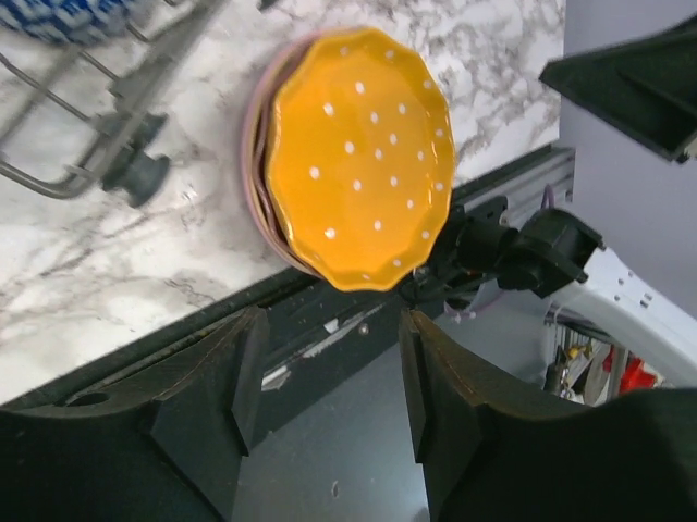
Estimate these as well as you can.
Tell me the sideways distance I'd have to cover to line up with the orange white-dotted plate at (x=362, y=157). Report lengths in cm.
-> Right: 1.5 cm
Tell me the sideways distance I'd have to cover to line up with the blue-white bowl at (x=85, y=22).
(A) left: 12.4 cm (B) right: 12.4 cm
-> A
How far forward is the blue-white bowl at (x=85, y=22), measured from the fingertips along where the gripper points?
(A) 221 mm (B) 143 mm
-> B
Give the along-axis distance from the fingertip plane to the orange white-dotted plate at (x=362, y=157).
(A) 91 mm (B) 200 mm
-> B
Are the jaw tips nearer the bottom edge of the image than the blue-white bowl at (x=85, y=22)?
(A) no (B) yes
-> B
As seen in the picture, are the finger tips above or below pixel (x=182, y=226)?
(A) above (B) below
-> B
